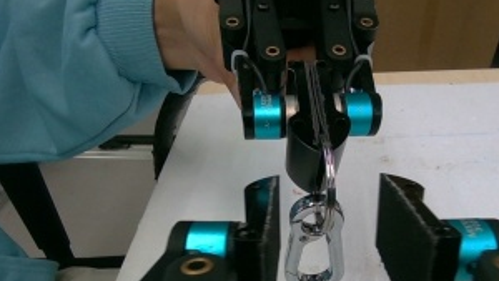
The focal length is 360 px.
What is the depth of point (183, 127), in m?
0.460
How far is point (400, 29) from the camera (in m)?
1.819
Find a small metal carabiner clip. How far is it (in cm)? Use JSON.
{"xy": [306, 231], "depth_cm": 12.0}
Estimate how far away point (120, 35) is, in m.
0.256
